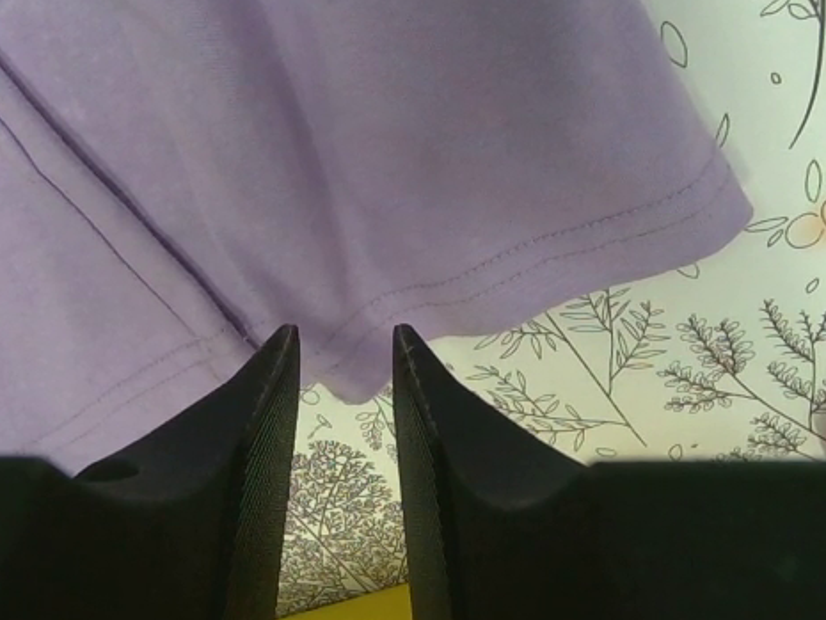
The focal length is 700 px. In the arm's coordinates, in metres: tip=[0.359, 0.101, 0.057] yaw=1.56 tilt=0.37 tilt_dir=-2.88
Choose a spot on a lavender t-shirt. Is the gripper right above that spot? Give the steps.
Lavender t-shirt: at (150, 89)
Going straight down, the gripper lands at: (363, 241)
Gap right in the image ≈ -0.052 m
Gap up in the image ≈ 0.040 m
Image right, in the arm's axes = (cos(yaw), sin(yaw)) = (cos(1.56), sin(1.56)) = (0.011, 1.000)
Image up, in the arm's axes = (-sin(yaw), cos(yaw)) = (-1.000, 0.011)
Move = gap right × image right + gap up × image up = -0.052 × (0.011, 1.000) + 0.040 × (-1.000, 0.011) = (-0.041, -0.052) m
New position = tip + move = (0.359, 0.101) + (-0.041, -0.052) = (0.318, 0.049) m
Distance to move = √((-0.041)² + (-0.052)²) = 0.066 m
Lined up (within 0.02 m)? 0.066 ≥ 0.02, so no
